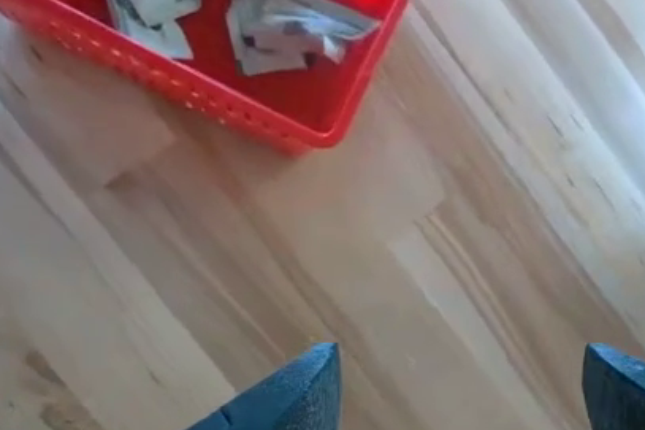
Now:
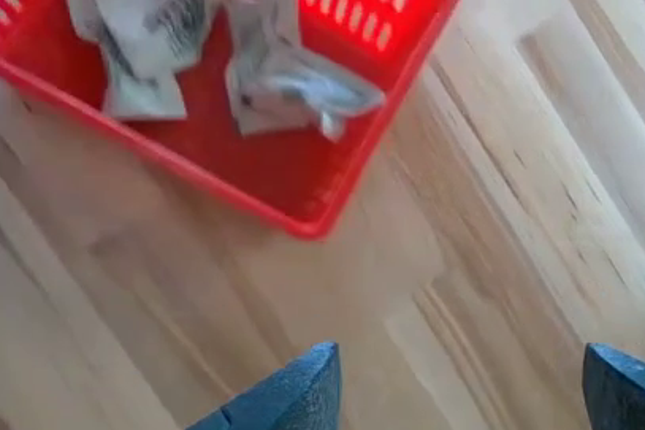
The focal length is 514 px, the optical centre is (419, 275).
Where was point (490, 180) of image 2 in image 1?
[481, 113]
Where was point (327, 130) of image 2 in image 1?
[329, 52]
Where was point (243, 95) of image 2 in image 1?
[245, 37]
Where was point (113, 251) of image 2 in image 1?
[130, 187]
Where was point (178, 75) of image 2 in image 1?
[181, 20]
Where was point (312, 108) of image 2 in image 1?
[313, 35]
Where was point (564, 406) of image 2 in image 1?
[568, 322]
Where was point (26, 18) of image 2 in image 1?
out of view
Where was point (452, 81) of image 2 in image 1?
[438, 23]
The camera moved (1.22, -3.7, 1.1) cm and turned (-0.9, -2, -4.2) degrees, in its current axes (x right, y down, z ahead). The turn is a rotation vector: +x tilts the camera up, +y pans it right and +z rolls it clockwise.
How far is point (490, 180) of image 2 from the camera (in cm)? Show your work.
Same point in image 1: (481, 113)
Lens distortion: small
Without the rotation = (481, 113) rotated by (0.9, 2, 4.2) degrees = (512, 109)
Disparity in y = 109 − 180 = -71 px
Pixels from centre = 109 − 275 = -166 px
Depth = (focal length × move down − pixels from centre × move ahead) / disparity = (514 × (-3.7) − (-166) × 1.1) / (-71) = (-1901.8 − (-182.6)) / (-71) = -1719.2 / (-71) = 24.2 cm
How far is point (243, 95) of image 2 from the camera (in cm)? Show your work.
Same point in image 1: (245, 37)
Lens distortion: small
Without the rotation = (245, 37) rotated by (0.9, 2, 4.2) degrees = (282, 18)
Disparity in y = 18 − 95 = -77 px
Pixels from centre = 18 − 275 = -257 px
Depth = (focal length × move down − pixels from centre × move ahead) / disparity = (514 × (-3.7) − (-257) × 1.1) / (-77) = (-1901.8 − (-282.7)) / (-77) = -1619.1 / (-77) = 21.0 cm
